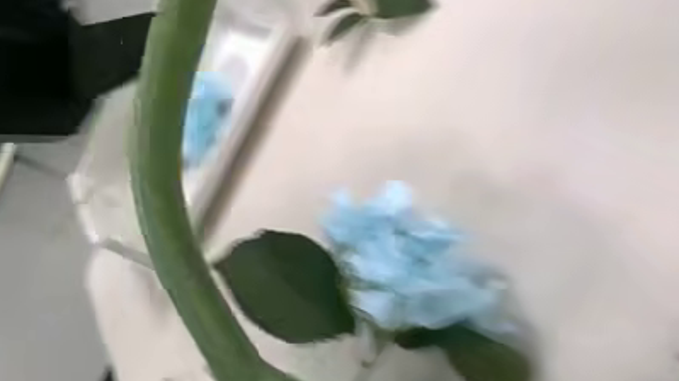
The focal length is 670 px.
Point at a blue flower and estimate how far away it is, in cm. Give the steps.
Position in the image: (393, 266)
Endpoints: (362, 317), (443, 221)
Apparent size = sqrt((443 - 362)**2 + (317 - 221)**2) = 126 px
True size ~ 7.8 cm
Distance = focal length * true size / apparent size = 670 * 7.8 / 126 = 41.5 cm
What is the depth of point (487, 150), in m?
0.50
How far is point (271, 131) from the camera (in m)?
0.79
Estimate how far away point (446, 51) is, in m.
0.58
